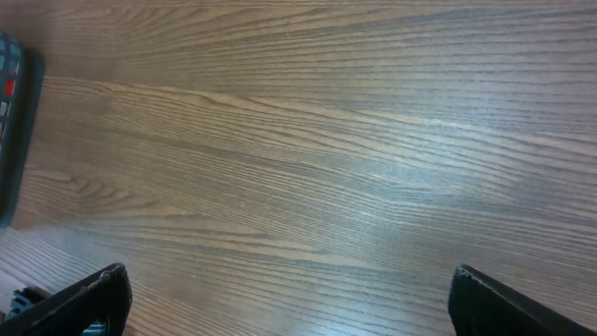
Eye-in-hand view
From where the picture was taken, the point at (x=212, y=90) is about 44.7 cm away.
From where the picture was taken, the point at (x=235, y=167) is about 42.6 cm away.
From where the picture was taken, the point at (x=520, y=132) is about 32.2 cm away.
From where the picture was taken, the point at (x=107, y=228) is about 49.5 cm away.
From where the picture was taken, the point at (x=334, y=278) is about 37.2 cm away.
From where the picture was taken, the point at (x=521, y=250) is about 31.5 cm away.
